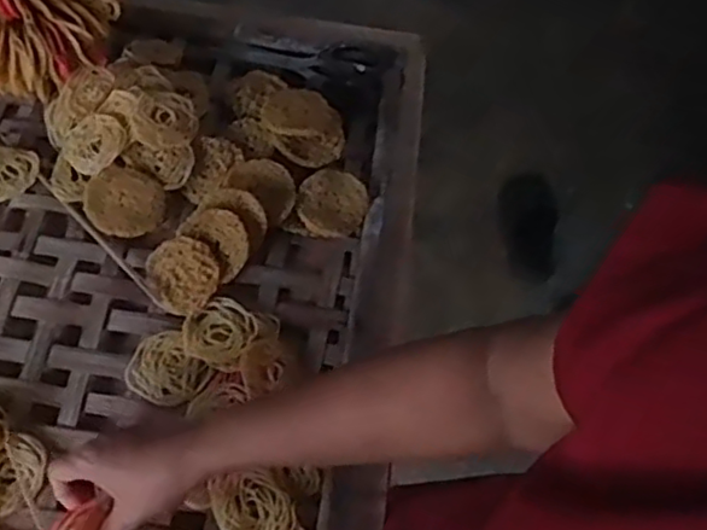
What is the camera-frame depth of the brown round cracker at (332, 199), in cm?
75.9
